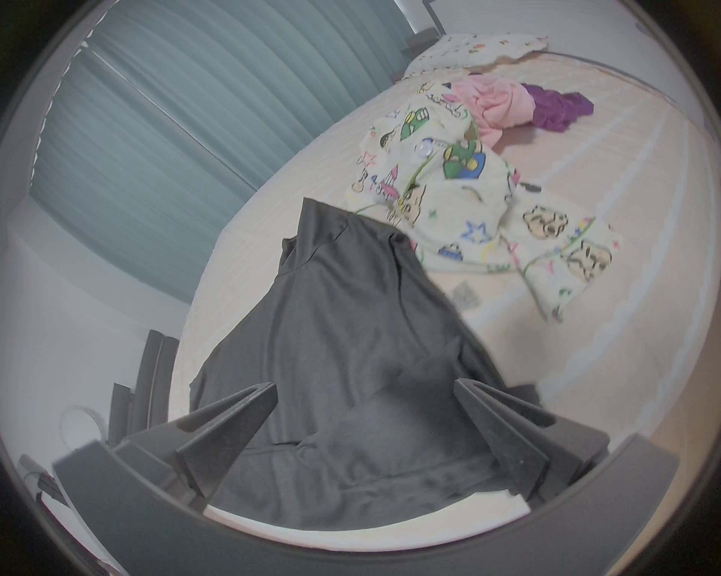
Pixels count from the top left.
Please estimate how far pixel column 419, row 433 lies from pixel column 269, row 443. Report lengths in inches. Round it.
7 inches.

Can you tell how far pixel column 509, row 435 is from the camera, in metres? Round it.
0.04 metres.

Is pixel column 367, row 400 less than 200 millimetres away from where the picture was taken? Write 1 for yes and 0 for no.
1

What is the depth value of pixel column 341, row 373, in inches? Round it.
7 inches.

